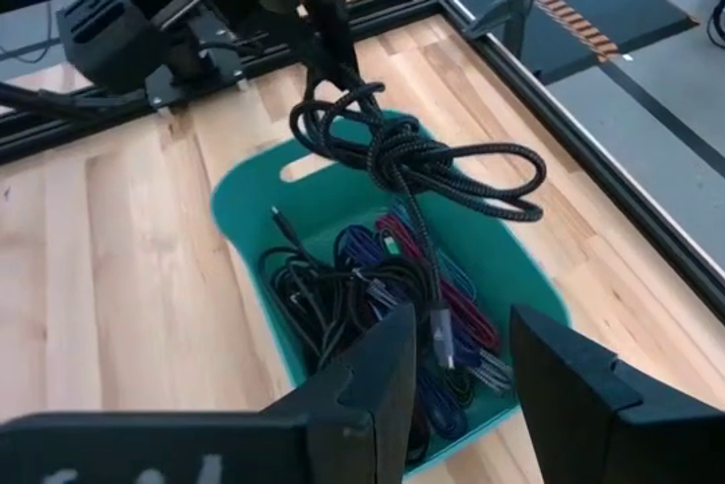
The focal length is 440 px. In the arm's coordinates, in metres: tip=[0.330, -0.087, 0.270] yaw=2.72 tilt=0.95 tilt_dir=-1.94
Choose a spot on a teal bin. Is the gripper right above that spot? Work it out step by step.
Teal bin: at (332, 199)
Going straight down, the gripper lands at: (467, 468)
Gap right in the picture ≈ -0.122 m
Gap up in the picture ≈ 0.236 m
Picture right, in the arm's axes = (cos(yaw), sin(yaw)) = (cos(2.72), sin(2.72)) = (-0.912, 0.409)
Picture up, in the arm's axes = (-sin(yaw), cos(yaw)) = (-0.409, -0.912)
Move = gap right × picture right + gap up × picture up = -0.122 × (-0.912, 0.409) + 0.236 × (-0.409, -0.912) = (0.015, -0.265) m
Target = tip + move = (0.330, -0.087) + (0.015, -0.265) = (0.345, -0.352) m
Distance to move = √(0.015² + (-0.265)²) = 0.265 m
Lined up (within 0.02 m)? 0.265 ≥ 0.02, so no
